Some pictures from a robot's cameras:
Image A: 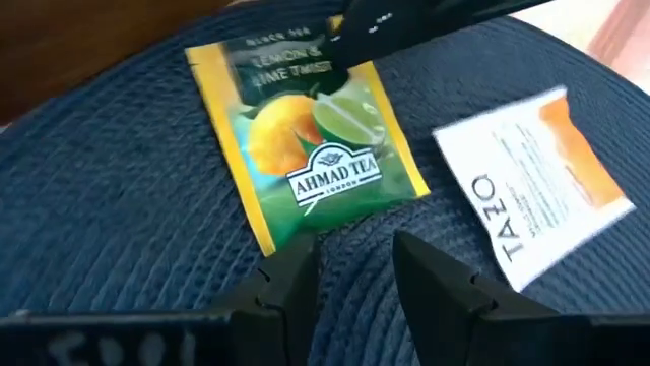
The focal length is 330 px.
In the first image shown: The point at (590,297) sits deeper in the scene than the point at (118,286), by 3.5 centimetres.
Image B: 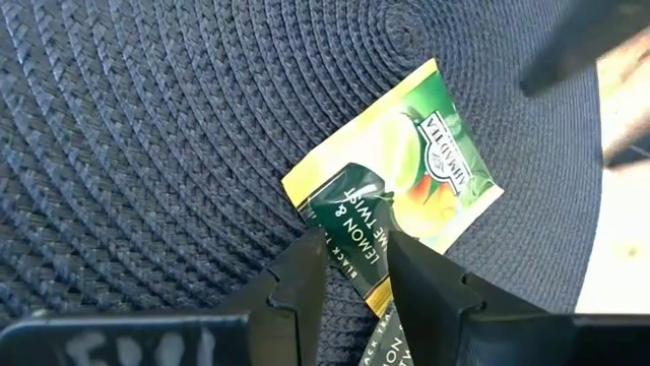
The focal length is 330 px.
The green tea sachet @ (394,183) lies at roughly 11.3 centimetres from the camera.
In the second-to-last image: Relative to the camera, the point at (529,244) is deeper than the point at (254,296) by 6.2 centimetres.
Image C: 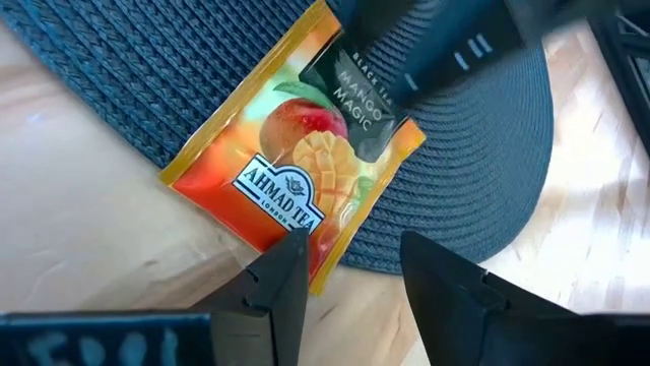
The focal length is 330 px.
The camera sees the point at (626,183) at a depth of 37.1 centimetres.
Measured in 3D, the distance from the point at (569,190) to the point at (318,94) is 25.8 centimetres.
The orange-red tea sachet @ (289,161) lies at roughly 10.3 centimetres from the camera.
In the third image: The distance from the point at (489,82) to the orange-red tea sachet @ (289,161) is 17.8 centimetres.
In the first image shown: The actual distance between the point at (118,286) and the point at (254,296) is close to 5.0 centimetres.
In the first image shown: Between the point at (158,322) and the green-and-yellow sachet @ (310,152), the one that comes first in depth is the point at (158,322).
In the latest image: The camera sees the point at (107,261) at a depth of 8.1 centimetres.
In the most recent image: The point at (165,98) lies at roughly 9.6 centimetres from the camera.
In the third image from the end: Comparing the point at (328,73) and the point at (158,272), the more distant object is the point at (328,73).
